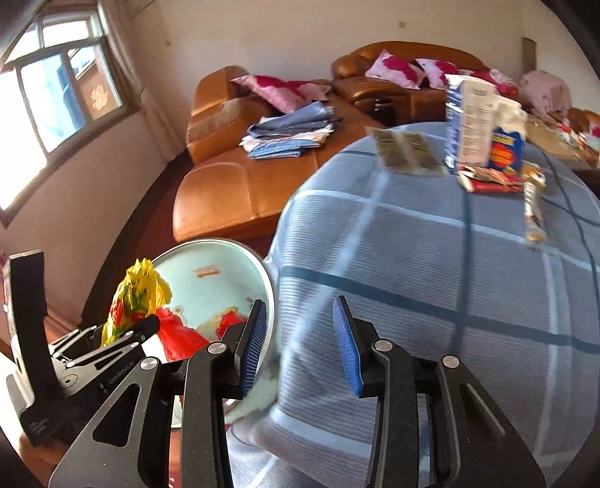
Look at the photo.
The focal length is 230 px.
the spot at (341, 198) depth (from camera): 9.4 inches.
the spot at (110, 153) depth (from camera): 52.9 inches.
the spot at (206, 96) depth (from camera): 44.3 inches.
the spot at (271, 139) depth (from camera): 34.0 inches.
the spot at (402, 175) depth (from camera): 9.8 inches.
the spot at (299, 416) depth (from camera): 4.3 inches.
